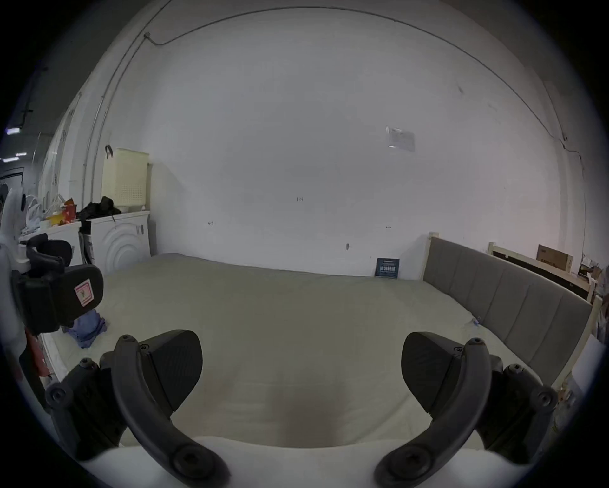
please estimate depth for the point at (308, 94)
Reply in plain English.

That's 979 millimetres.

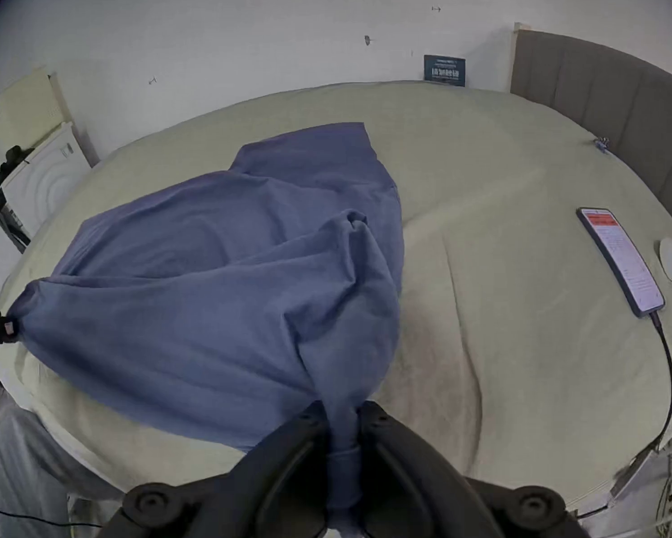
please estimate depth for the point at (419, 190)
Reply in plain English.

That's 269 millimetres.

